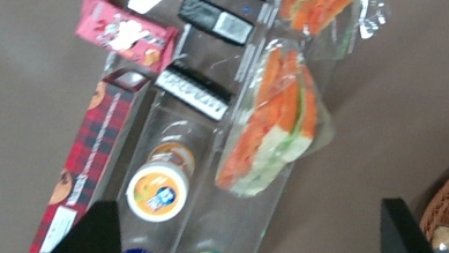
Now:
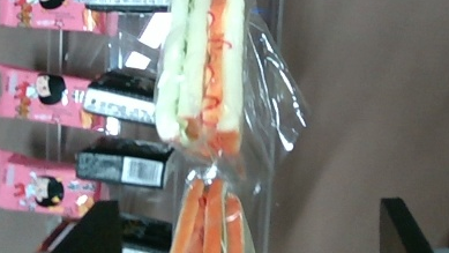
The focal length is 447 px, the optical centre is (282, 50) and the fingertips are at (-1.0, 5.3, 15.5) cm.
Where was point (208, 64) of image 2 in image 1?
out of view
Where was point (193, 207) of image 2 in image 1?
[274, 62]
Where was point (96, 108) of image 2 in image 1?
out of view
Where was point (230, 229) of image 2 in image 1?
[304, 82]
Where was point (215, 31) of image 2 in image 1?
out of view
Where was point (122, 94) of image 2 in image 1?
out of view
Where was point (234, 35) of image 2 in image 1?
out of view
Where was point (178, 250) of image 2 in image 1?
[266, 80]
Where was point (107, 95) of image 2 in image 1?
out of view
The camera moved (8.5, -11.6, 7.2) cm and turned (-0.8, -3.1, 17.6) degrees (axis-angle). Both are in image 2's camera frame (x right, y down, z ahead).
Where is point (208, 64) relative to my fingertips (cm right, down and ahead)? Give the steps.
Match in image 1: out of view, so can't triangulate
Depth ~ 27.4 cm
Right of the camera = (x - centre x) * depth / focal length = (208 - 282) * 27.4 / 447 = -4.5 cm
Down from the camera = (y - centre y) * depth / focal length = (64 - 50) * 27.4 / 447 = 0.9 cm
Offset = (right, down, depth) - fingertips = (-4.5, 0.9, 27.4) - (-1.0, 5.3, 15.5) = (-3.5, -4.4, 11.9) cm
Would closing now pinch that exact spot? no
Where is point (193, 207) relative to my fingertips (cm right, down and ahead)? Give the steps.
Match in image 1: (274, 62)
Lens distortion: small
With the camera's turn undone = (274, 62) rotated by (0.8, 3.1, -17.6) degrees = (301, 54)
Shift in y = 54 - 207 = -153 px
Pixels from centre = 54 - 50 = 4 px
Depth = (focal length * move down - pixels from centre * move ahead) / shift = (447 * (-11.6) - 4 * 7.2) / (-153) = (-5185.2 - 28.8) / (-153) = -5214 / (-153) = 34.1 cm
Right of the camera = (x - centre x) * depth / focal length = (193 - 282) * 34.1 / 447 = -6.8 cm
Down from the camera = (y - centre y) * depth / focal length = (207 - 50) * 34.1 / 447 = 12.0 cm
Offset = (right, down, depth) - fingertips = (-6.8, 12.0, 34.1) - (-1.0, 5.3, 15.5) = (-5.8, 6.7, 18.6) cm
Would closing now pinch that exact spot? no
